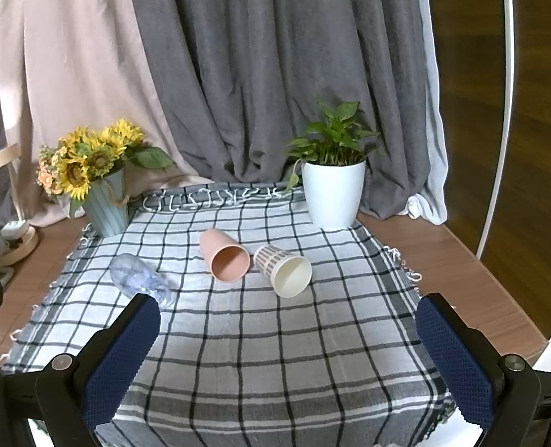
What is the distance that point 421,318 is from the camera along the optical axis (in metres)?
0.10

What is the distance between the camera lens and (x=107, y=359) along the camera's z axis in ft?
0.24

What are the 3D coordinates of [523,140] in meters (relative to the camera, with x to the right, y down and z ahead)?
(0.413, -0.132, 0.386)

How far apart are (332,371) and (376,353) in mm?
69

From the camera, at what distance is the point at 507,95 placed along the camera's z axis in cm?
39.8

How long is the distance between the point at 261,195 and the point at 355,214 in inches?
10.40

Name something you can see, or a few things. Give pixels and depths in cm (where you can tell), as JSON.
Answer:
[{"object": "clear plastic cup", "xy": [143, 280]}, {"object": "white plant pot", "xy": [333, 188], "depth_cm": 63.8}, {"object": "sunflower vase", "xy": [103, 177], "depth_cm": 63.2}, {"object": "checked cloth", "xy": [283, 365], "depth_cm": 39.3}, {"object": "pink cup", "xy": [224, 253], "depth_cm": 58.0}, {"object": "patterned paper cup", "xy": [284, 269], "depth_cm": 49.7}]

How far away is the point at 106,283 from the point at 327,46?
69.6 centimetres

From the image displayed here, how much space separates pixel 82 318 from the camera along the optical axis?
0.47 meters

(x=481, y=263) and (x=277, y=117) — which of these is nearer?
(x=481, y=263)

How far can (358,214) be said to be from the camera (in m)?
0.76

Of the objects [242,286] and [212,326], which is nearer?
[212,326]

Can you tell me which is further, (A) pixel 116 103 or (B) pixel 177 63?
(A) pixel 116 103

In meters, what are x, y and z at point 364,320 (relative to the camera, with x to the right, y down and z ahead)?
(0.136, 0.151, 0.453)

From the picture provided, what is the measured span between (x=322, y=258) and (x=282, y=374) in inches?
10.78

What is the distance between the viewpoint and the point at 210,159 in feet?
2.65

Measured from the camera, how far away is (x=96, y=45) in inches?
23.85

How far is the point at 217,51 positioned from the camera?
0.65 metres
